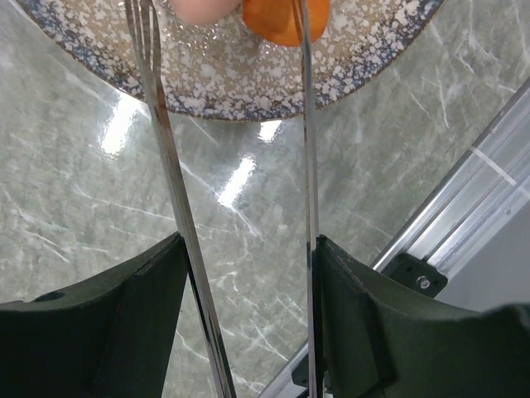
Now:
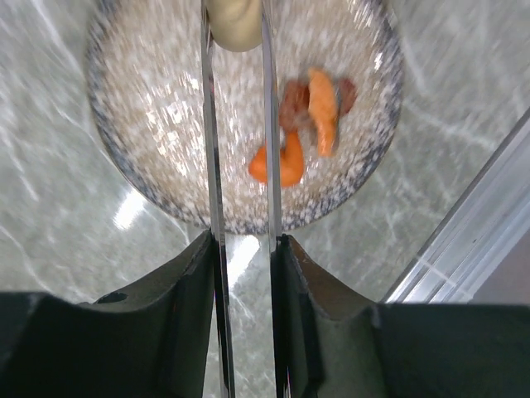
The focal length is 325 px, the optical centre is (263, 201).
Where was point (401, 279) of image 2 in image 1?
[447, 179]
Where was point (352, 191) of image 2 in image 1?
[400, 46]
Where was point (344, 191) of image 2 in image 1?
[389, 49]
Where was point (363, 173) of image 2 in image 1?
[420, 17]
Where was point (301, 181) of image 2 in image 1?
[324, 36]
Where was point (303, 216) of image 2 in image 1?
[327, 91]
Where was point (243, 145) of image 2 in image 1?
out of view
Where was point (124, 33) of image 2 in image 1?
out of view
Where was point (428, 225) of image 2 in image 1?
[494, 103]
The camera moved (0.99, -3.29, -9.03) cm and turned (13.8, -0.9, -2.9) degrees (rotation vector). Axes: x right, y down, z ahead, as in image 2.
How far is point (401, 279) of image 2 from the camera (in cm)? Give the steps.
Same point in image 1: (447, 179)
Lens distortion: small
Corrected for the turn = (447, 179) rotated by (-13.8, 0.9, 2.9) degrees = (456, 268)
Shift in x = 456 - 401 = 55 px
Pixels from centre = 456 - 263 = 193 px
Depth = (focal length · move right - pixels from centre · move ahead) / shift = (325 · 0.99 - 193 · (-9.03)) / 55 = (321.75 - (-1742.79)) / 55 = 2064.54 / 55 = 37.5 cm
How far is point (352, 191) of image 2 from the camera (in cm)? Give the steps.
Same point in image 1: (400, 46)
Lens distortion: small
Corrected for the turn = (400, 46) rotated by (-13.8, 0.9, 2.9) degrees = (401, 140)
Shift in y = 140 - 191 = -51 px
Pixels from centre = 140 - 201 = -61 px
Depth = (focal length · move down - pixels from centre · move ahead) / shift = (325 · (-3.29) - (-61) · (-9.03)) / (-51) = (-1069.25 - 550.83) / (-51) = -1620.08 / (-51) = 31.8 cm
